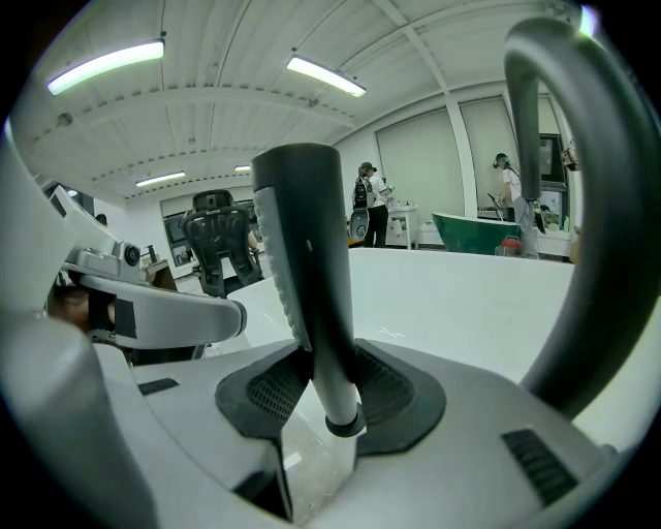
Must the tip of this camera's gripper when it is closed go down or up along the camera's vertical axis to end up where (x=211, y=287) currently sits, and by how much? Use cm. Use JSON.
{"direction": "down", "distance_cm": 15.0}

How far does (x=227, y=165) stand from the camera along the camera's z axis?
11.624 ft

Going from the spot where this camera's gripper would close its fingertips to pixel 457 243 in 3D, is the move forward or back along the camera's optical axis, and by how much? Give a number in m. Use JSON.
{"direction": "forward", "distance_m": 1.756}

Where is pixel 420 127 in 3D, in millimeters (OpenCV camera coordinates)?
(1663, -2529, 2158)

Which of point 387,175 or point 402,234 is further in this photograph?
point 387,175

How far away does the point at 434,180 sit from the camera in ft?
7.895

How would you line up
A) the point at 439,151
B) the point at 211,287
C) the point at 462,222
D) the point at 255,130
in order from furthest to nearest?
the point at 255,130 → the point at 439,151 → the point at 462,222 → the point at 211,287

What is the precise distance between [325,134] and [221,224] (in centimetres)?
378.2

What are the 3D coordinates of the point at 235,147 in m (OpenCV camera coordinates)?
(-2.277, -2.720, 2.859)

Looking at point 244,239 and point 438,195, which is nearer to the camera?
point 244,239

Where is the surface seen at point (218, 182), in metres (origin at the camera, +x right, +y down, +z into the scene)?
(-3.666, -2.571, 4.063)

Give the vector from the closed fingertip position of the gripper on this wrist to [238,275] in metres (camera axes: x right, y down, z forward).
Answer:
(-0.733, 0.051, 1.012)

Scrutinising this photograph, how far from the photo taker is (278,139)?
10.234ft

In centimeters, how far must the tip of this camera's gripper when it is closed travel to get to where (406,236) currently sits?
284.6

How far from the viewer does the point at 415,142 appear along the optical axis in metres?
2.354

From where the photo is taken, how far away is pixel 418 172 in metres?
2.555

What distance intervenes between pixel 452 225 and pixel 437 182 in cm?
118.4

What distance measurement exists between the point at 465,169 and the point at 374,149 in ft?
6.272

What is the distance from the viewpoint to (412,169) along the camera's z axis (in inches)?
103.30

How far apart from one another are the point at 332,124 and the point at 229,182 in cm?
366.4

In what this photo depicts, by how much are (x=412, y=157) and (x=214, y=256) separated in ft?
11.529

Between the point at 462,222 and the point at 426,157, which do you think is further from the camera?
the point at 426,157

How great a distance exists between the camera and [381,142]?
2.829 metres

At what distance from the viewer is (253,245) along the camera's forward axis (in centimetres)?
148.1

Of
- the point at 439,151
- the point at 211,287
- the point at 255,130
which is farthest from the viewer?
the point at 255,130

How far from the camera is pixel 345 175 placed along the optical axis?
370.4 centimetres

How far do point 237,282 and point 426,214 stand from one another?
10.720 ft
